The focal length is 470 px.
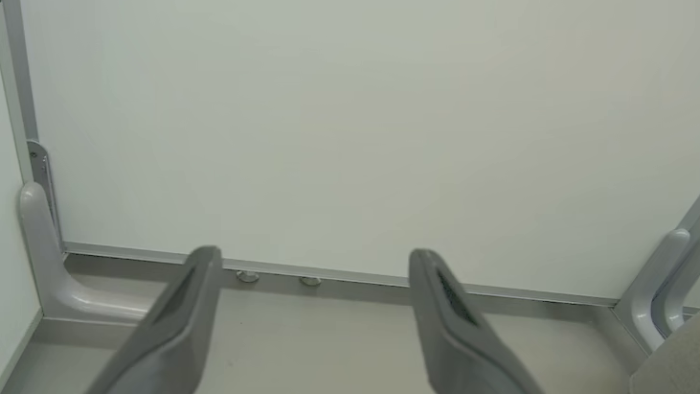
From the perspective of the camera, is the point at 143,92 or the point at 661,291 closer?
the point at 143,92

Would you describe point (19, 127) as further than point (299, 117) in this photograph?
No

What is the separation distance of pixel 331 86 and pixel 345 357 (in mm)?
393

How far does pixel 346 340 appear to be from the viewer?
72.3cm

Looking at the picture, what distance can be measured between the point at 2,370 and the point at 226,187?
34.2 centimetres

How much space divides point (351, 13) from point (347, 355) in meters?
0.473

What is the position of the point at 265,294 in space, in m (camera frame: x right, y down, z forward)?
(-0.142, 0.165, 0.772)

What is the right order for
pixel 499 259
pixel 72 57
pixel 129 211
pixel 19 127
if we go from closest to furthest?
1. pixel 19 127
2. pixel 72 57
3. pixel 129 211
4. pixel 499 259

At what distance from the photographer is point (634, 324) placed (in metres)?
0.824

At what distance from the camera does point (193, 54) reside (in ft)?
1.772

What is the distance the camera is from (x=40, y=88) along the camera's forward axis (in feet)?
1.740

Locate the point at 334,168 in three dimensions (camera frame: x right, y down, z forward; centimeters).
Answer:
(-2.1, -4.0, 64.6)

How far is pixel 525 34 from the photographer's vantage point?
0.592 metres

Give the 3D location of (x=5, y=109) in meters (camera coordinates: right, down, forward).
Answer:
(-0.327, -0.085, 0.415)

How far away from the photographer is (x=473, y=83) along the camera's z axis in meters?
0.614

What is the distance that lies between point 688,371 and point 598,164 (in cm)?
29.4

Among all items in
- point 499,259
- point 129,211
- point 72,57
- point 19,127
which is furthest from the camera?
point 499,259

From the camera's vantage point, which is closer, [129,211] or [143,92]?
[143,92]

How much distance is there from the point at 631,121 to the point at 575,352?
0.403 meters

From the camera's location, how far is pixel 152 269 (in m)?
0.746

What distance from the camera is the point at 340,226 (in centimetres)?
69.8

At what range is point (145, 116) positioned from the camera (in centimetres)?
56.7

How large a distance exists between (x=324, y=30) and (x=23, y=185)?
1.226 ft
